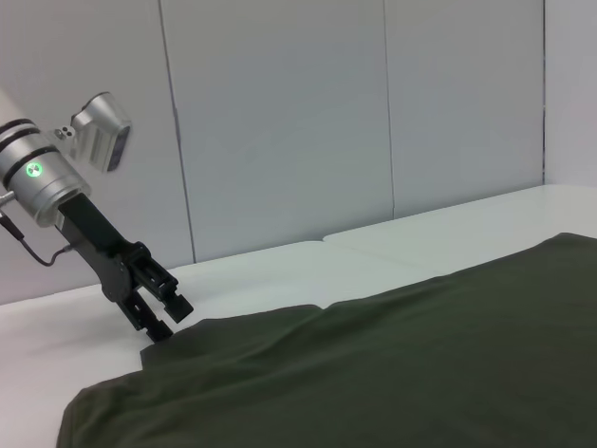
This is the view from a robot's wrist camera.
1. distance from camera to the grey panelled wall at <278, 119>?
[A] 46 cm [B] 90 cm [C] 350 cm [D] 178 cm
B
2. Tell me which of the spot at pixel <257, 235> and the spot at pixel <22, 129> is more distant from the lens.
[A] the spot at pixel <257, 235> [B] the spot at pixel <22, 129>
A
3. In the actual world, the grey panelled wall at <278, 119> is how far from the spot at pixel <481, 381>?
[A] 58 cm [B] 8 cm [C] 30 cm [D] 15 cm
A
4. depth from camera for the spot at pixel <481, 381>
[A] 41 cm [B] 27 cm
A
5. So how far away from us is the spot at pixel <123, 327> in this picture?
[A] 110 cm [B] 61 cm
B
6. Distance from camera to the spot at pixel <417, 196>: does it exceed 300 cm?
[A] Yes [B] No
B
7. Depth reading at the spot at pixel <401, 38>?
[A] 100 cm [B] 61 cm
A
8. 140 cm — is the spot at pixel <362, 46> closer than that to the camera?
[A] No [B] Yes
B
